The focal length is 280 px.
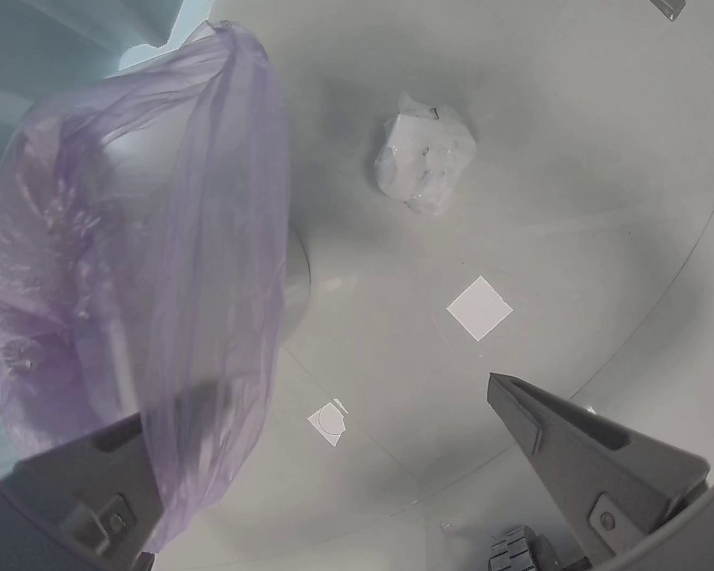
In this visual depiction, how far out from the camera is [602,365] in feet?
0.851

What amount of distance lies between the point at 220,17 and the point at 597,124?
564 millimetres

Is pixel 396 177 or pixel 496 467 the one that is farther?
pixel 496 467

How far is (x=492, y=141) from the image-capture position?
10.07 inches

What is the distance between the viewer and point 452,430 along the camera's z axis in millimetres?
301

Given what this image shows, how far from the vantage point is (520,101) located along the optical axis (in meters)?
0.243

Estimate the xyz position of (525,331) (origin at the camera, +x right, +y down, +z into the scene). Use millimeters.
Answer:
(181, 54, 274)

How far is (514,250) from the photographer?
266mm

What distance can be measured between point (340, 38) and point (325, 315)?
0.345 metres

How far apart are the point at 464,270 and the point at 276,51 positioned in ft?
1.206

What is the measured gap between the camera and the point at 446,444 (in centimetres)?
30.4

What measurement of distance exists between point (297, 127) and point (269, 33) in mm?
169

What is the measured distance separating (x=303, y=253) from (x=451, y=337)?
0.610 feet

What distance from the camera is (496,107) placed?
0.249m

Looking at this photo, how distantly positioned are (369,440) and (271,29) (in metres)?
0.560

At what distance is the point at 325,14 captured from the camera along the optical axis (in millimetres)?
267

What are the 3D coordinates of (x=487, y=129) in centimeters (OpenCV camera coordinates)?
(14.3, -16.7, 25.5)

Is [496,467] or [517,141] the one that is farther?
[496,467]

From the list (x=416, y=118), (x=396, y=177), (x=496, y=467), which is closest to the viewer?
(x=416, y=118)

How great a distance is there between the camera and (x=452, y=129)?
0.674 feet

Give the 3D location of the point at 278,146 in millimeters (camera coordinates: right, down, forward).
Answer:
(-96, -165, 303)

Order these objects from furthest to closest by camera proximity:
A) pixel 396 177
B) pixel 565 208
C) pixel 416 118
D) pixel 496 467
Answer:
pixel 496 467 > pixel 565 208 > pixel 396 177 > pixel 416 118

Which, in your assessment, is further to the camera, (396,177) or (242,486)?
(242,486)
